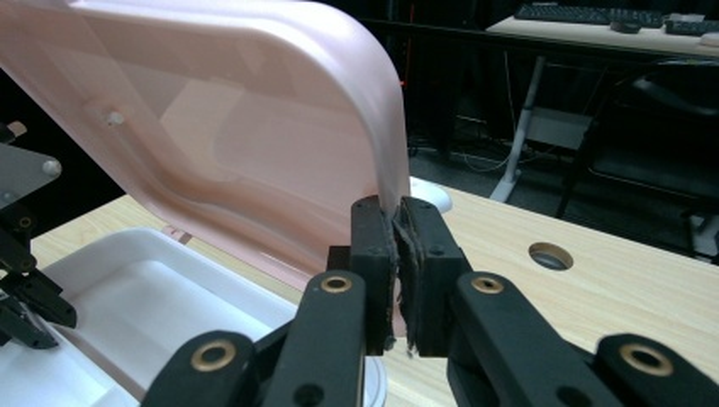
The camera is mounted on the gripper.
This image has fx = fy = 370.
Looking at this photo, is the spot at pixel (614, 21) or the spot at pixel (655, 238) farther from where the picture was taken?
The spot at pixel (655, 238), I'd say.
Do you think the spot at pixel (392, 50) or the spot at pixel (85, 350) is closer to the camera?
Closer: the spot at pixel (85, 350)
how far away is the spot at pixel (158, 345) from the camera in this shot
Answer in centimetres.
The camera is 21.0 centimeters from the spot at pixel (158, 345).
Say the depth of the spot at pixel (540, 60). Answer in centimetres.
It's roughly 139.1 centimeters from the lens.
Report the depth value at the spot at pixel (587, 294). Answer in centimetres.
Roughly 38.6 centimeters from the viewpoint.
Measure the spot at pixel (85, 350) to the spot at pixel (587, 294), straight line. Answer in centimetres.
About 43.4 centimeters, straight-line.
